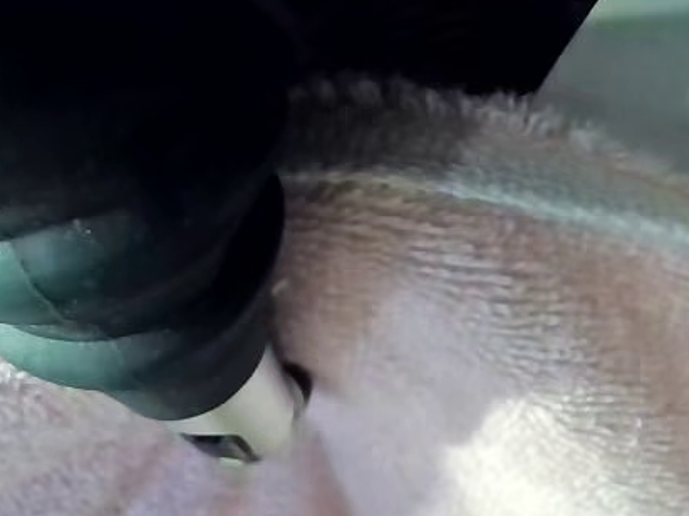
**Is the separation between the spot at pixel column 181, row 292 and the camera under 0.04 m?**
nope

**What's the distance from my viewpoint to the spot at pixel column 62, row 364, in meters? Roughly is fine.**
0.06 m

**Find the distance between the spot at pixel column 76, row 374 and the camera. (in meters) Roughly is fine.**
0.06 m

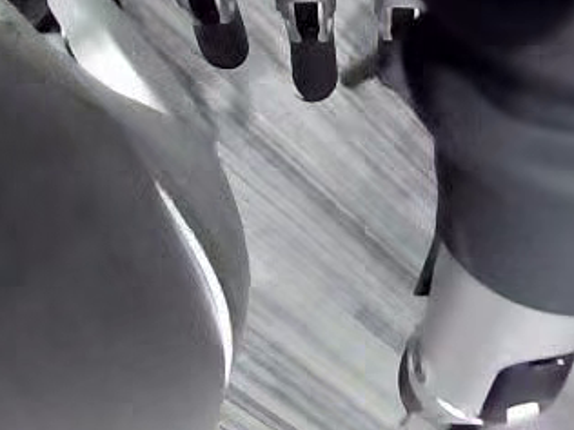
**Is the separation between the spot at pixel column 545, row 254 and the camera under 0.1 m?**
yep

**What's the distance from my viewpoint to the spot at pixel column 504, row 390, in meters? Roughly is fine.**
0.11 m

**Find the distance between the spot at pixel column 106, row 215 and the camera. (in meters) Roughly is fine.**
0.14 m

